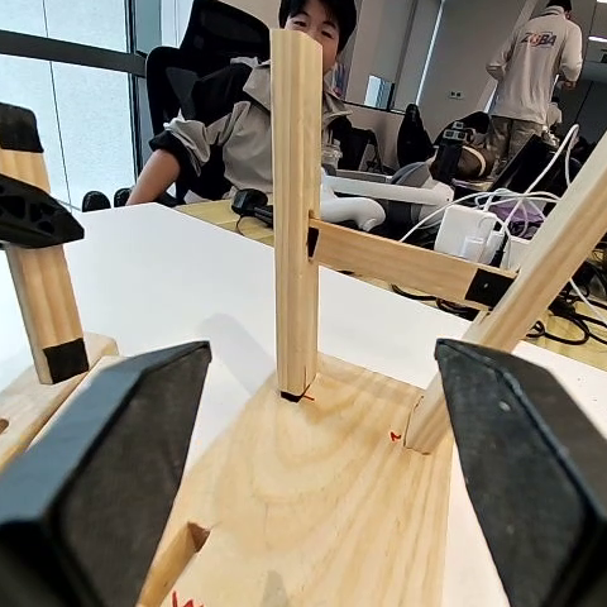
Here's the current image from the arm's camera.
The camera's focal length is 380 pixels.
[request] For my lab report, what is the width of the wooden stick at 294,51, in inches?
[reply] Roughly 1.1 inches.
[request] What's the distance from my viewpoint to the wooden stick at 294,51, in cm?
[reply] Depth: 19.7 centimetres.
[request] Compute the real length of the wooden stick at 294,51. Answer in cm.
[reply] Estimated 20.6 centimetres.
